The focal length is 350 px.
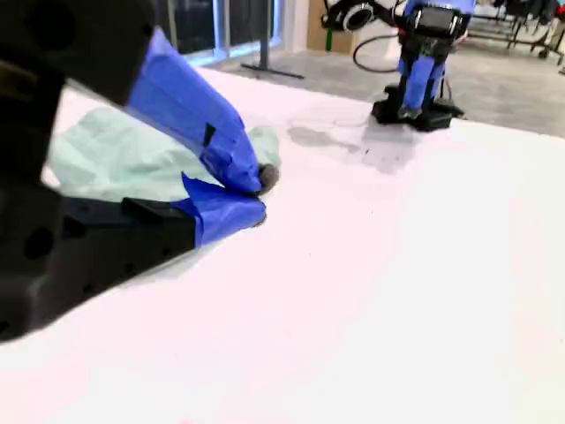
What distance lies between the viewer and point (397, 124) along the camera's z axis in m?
0.456
